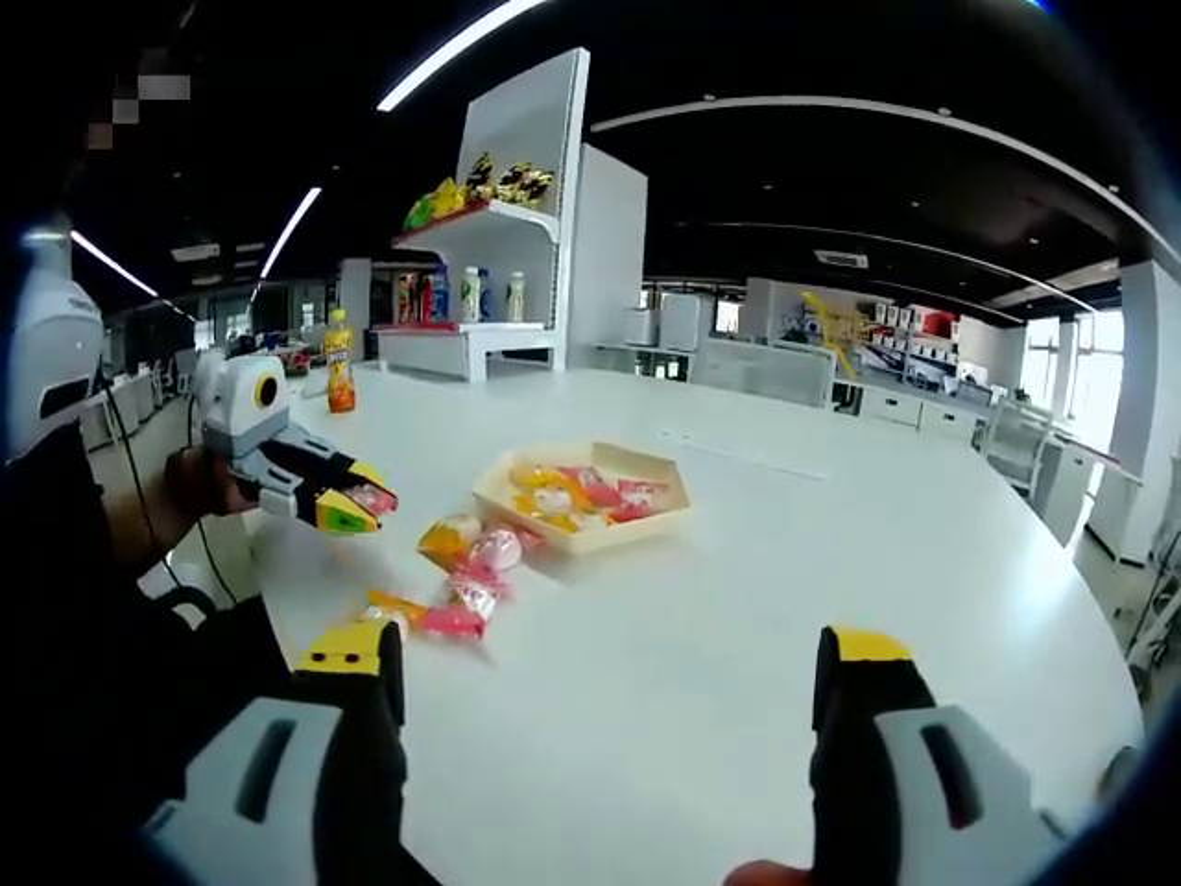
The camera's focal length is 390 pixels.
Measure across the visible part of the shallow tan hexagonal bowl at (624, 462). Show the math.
Real size ≈ 19.2 cm
Edge pixels: (481, 505), (685, 491)
Size in pixels = √((685 - 481)² + (505 - 491)²) = 204 px
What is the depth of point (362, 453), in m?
0.491
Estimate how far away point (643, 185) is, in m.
3.315
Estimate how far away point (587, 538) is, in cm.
29.0
